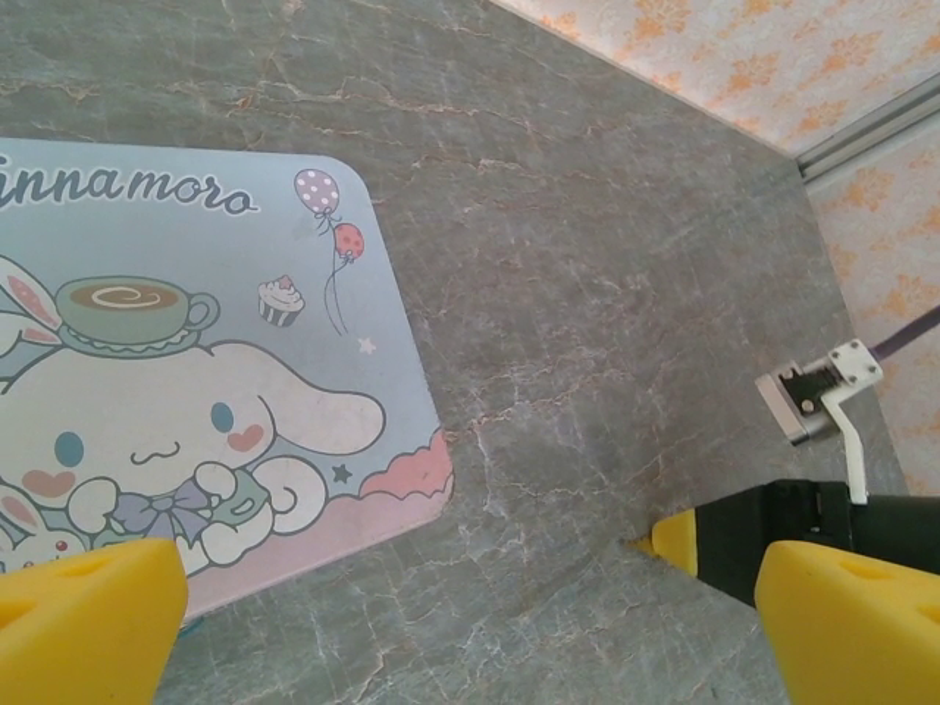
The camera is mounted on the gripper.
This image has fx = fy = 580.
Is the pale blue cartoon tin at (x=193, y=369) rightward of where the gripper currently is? No.
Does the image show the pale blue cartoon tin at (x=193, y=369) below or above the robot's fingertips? Above.
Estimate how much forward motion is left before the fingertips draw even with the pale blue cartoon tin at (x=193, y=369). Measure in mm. Around 66 millimeters.
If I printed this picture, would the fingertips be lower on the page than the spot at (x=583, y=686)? No.
